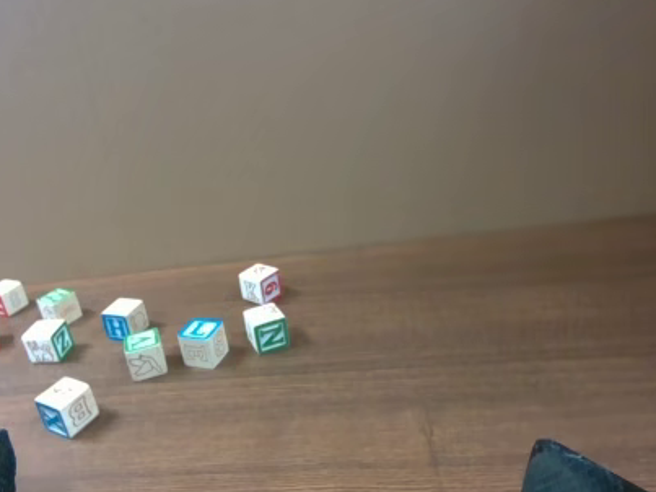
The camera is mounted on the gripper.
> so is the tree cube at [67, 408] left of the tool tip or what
yes
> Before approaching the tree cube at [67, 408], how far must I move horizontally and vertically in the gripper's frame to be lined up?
left: 14.9 cm and down: 17.9 cm
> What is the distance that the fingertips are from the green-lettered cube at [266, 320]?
35.7 cm
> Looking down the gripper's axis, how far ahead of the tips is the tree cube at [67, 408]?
23.5 cm
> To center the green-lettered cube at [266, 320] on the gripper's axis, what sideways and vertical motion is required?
left: 0.6 cm and down: 15.5 cm
